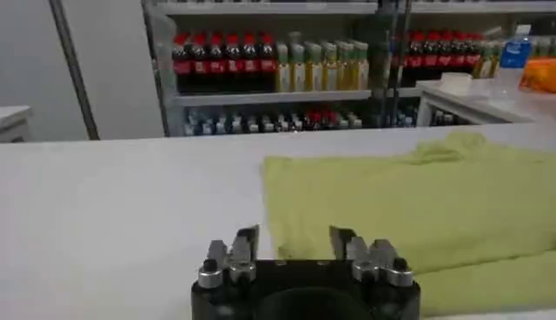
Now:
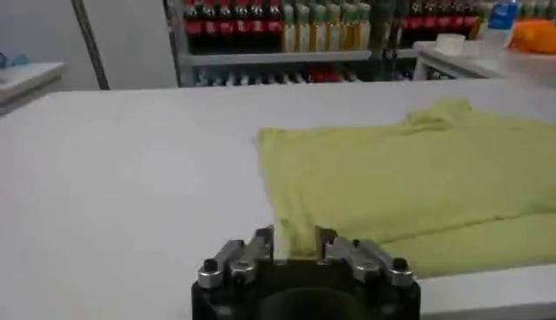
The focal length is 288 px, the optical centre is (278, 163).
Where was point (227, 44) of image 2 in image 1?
[217, 84]
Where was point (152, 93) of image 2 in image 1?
[115, 144]
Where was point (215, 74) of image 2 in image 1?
[206, 115]
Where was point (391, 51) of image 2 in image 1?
[392, 90]
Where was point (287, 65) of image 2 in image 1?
[282, 105]
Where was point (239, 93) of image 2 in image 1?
[220, 144]
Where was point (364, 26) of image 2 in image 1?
[362, 65]
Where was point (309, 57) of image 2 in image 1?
[306, 97]
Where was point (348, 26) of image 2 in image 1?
[346, 65]
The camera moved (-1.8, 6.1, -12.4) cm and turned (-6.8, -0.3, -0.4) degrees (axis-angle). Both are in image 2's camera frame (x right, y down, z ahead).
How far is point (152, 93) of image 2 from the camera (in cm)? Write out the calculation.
Same point in image 1: (115, 144)
Lens distortion: small
Without the rotation = (115, 144) rotated by (6.8, 0.3, 0.4) degrees = (115, 108)
Disparity in x = 115 − 152 = -37 px
Pixels from centre = 115 − 278 = -163 px
Depth = (focal length × move right − pixels from centre × move ahead) / disparity = (288 × (-1.8) − (-163) × (-12.4)) / (-37) = (-518.4 − 2021.2) / (-37) = -2539.6 / (-37) = 68.6 cm
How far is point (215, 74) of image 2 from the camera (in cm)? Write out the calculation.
Same point in image 1: (206, 115)
Lens distortion: small
Without the rotation = (206, 115) rotated by (6.8, 0.3, 0.4) degrees = (206, 79)
Disparity in x = 206 − 215 = -9 px, too small to triangulate
Estimated depth ≈ 158.6 cm
